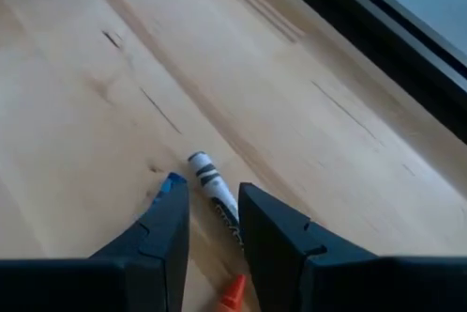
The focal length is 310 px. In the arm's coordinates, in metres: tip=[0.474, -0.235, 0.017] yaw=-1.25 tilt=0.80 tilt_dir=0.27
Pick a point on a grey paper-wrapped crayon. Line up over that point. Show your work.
Grey paper-wrapped crayon: pixel (214, 195)
Going straight down, the gripper lands at: (213, 205)
Offset right in the picture: about 0.000 m
Offset up in the picture: about 0.004 m
Picture right, in the arm's axes = (cos(yaw), sin(yaw)) = (cos(-1.25), sin(-1.25)) = (0.315, -0.949)
Picture up, in the arm's axes = (-sin(yaw), cos(yaw)) = (0.949, 0.315)
Move = offset right * picture right + offset up * picture up = 0.000 * (0.315, -0.949) + 0.004 * (0.949, 0.315) = (0.004, 0.001) m
Target = tip + move = (0.474, -0.235) + (0.004, 0.001) = (0.478, -0.234) m
Distance to move = sqrt(0.004^2 + 0.001^2) = 0.004 m
Lined up already (within 0.02 m)? 0.004 < 0.02, so yes
